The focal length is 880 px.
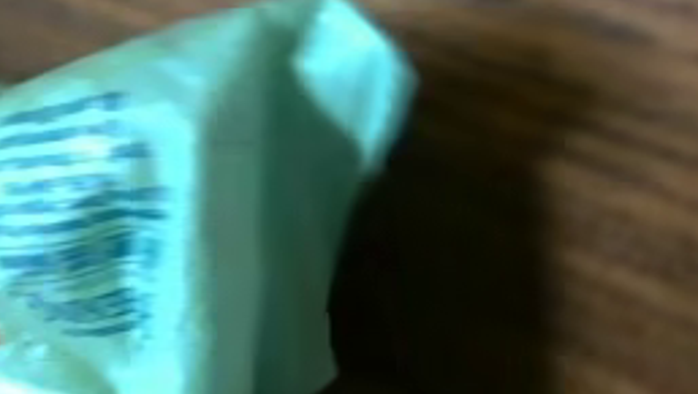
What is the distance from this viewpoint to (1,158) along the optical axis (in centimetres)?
8.6

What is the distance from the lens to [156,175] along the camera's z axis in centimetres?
7.6

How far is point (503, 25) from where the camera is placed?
80mm

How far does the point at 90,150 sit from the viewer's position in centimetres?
8.0

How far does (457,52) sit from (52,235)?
0.140 feet

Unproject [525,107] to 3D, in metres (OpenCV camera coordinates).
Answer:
(0.015, -0.008, 0.082)

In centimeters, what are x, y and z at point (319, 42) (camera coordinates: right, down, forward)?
(-0.3, -1.4, 7.8)

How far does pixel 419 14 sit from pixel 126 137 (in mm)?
30

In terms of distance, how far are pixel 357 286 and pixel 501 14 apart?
0.115 ft

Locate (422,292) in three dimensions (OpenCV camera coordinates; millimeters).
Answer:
(7, 10, 95)

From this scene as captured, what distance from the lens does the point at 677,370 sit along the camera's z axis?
8.3cm

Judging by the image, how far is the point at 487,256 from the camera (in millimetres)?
89

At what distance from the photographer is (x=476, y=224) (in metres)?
0.089

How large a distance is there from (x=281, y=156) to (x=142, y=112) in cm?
1.3

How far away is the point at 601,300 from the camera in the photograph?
0.276 feet

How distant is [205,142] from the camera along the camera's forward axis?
74 mm
